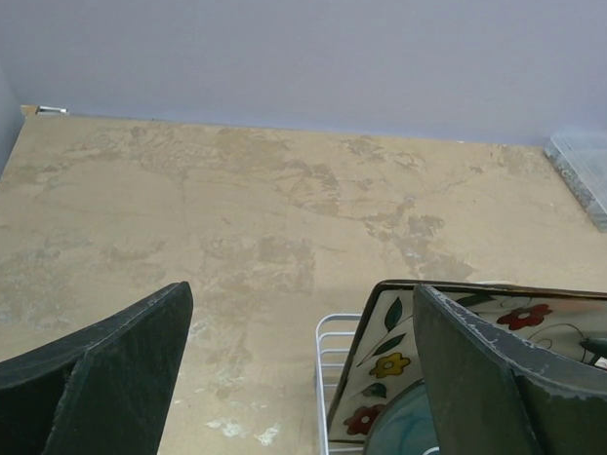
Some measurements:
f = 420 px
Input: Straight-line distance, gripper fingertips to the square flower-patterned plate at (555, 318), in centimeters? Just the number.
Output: 26.4
